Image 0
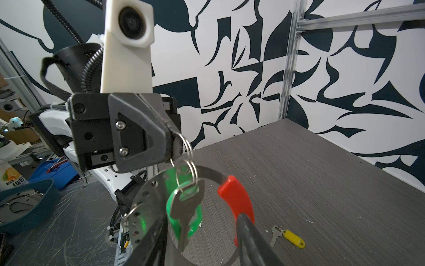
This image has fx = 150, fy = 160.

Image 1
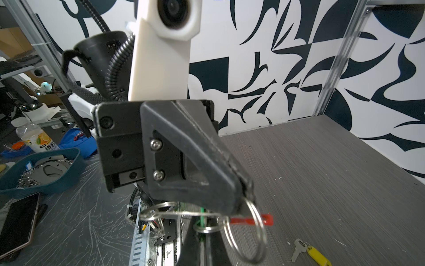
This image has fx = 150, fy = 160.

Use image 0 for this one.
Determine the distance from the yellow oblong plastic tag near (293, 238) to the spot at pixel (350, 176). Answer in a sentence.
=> The direct distance between the yellow oblong plastic tag near (293, 238) and the spot at pixel (350, 176) works out to 308 mm.
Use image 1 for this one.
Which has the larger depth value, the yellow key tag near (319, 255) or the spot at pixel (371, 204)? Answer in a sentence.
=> Checking the yellow key tag near (319, 255) against the spot at pixel (371, 204), the farther from the camera turns out to be the spot at pixel (371, 204).
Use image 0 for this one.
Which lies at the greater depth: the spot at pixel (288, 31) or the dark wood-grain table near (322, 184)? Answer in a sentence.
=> When the spot at pixel (288, 31) and the dark wood-grain table near (322, 184) are compared by camera distance, the farther is the spot at pixel (288, 31).
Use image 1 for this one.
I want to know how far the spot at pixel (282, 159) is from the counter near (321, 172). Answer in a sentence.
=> The real-world distance between the spot at pixel (282, 159) and the counter near (321, 172) is approximately 117 mm.
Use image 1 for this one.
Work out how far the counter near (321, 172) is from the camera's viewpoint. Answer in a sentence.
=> Measured from the camera, the counter near (321, 172) is 490 mm away.
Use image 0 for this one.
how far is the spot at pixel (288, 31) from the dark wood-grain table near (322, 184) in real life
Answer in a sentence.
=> In the real scene, the dark wood-grain table near (322, 184) and the spot at pixel (288, 31) are separated by 613 mm, point to point.
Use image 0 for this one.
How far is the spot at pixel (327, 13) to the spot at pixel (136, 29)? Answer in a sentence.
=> From the spot at pixel (327, 13) to the spot at pixel (136, 29) it is 739 mm.
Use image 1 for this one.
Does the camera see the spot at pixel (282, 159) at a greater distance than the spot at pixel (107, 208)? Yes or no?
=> yes
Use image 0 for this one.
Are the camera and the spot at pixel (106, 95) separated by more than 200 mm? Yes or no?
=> no
